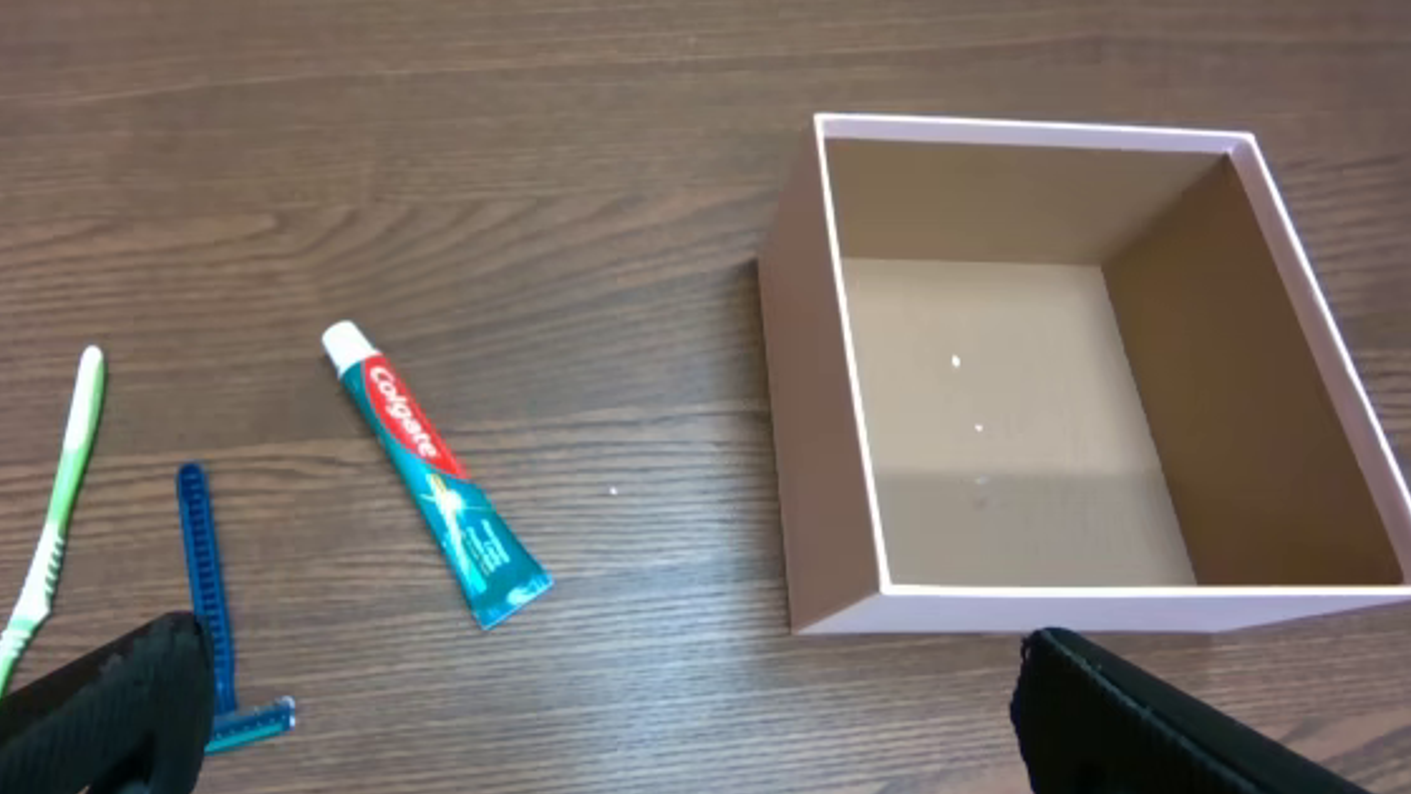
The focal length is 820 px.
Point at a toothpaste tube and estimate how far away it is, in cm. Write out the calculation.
Location: (502, 578)
Endpoints: (328, 331), (518, 605)
Size in the image = sqrt((518 - 328)^2 + (605 - 331)^2) = 333 px
Actual size ≈ 14.4 cm
Depth = focal length * actual size / size in the image = 820 * 14.4 / 333 = 35.5 cm
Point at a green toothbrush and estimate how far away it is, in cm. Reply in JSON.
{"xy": [31, 611], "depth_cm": 31.4}
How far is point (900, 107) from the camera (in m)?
0.461
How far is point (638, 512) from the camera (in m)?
0.351
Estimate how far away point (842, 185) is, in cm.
35.6
